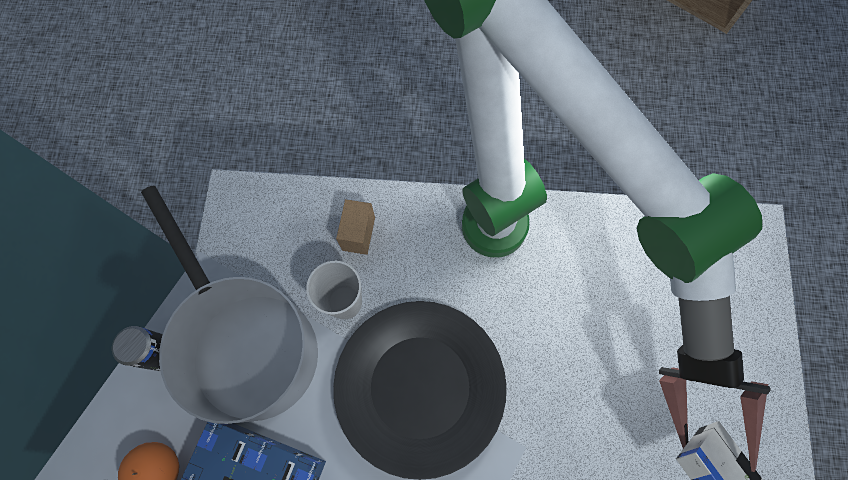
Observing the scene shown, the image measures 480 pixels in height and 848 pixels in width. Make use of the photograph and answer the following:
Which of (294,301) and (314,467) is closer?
(314,467)

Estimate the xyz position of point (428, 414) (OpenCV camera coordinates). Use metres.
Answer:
(0.007, 0.263, 0.876)

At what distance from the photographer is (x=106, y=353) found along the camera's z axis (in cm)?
128.6

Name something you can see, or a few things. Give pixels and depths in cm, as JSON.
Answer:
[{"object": "pot", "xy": [232, 342], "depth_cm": 91.2}, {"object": "box", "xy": [356, 227], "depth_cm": 90.1}]

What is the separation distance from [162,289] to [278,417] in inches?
31.78

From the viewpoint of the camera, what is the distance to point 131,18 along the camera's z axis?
2.12m

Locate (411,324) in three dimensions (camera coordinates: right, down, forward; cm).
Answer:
(-2.0, 13.2, 91.1)

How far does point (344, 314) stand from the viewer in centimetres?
84.7

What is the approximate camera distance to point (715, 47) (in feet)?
6.73

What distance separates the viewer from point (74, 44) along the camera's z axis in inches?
82.24

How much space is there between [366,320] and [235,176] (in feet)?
1.14

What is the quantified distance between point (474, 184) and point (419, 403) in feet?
1.12

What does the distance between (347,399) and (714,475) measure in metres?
0.49

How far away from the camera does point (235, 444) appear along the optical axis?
812 mm

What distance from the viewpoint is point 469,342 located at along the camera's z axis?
0.90 metres

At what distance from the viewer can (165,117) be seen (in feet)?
6.55

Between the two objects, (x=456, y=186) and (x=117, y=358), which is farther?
(x=456, y=186)

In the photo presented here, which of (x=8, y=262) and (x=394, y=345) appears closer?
(x=394, y=345)
